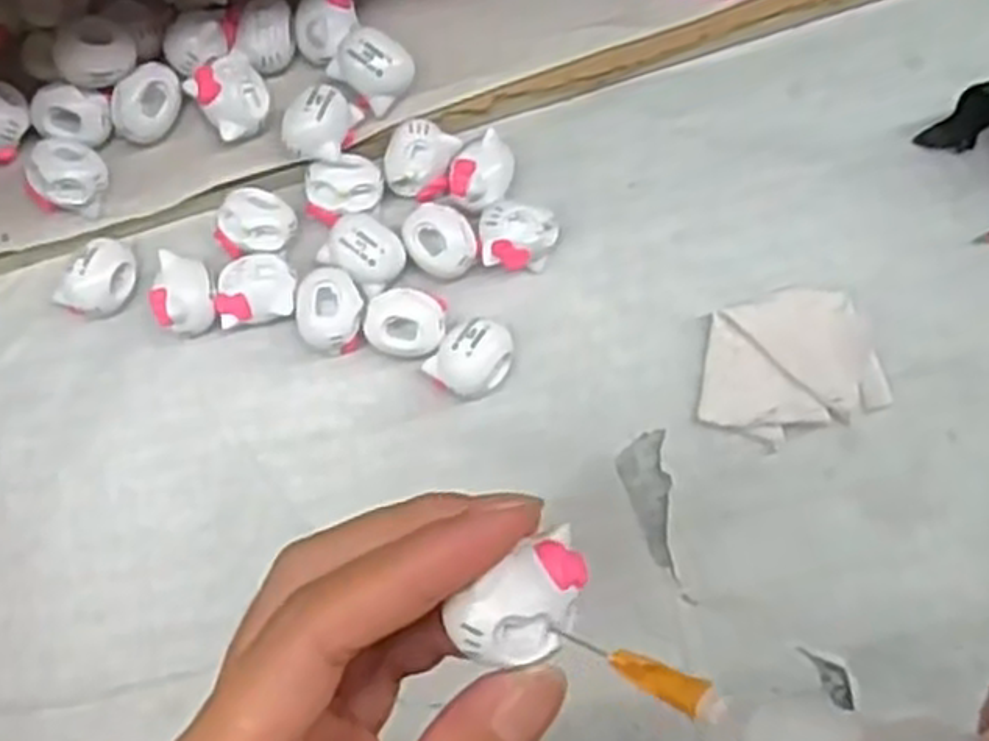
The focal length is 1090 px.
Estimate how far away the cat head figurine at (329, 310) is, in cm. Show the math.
Endpoints: (329, 266), (329, 354)
True span ≈ 2.8 cm
Span in the image = 354 − 266 = 88 px
Distance = focal length × true span ÷ span in the image = 1090 × 2.8 ÷ 88 = 34.7 cm
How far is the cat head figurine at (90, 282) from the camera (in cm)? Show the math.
Endpoints: (119, 239), (82, 314)
True span ≈ 2.7 cm
Span in the image = √((119 − 82)² + (314 − 239)²) = 84 px
Distance = focal length × true span ÷ span in the image = 1090 × 2.7 ÷ 84 = 35.0 cm
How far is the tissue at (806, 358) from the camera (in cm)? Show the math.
Endpoints: (699, 385), (890, 385)
True span ≈ 5.9 cm
Span in the image = 890 − 699 = 191 px
Distance = focal length × true span ÷ span in the image = 1090 × 5.9 ÷ 191 = 33.7 cm
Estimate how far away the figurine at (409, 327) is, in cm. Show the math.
Endpoints: (362, 321), (447, 321)
True span ≈ 2.7 cm
Span in the image = 447 − 362 = 85 px
Distance = focal length × true span ÷ span in the image = 1090 × 2.7 ÷ 85 = 34.6 cm
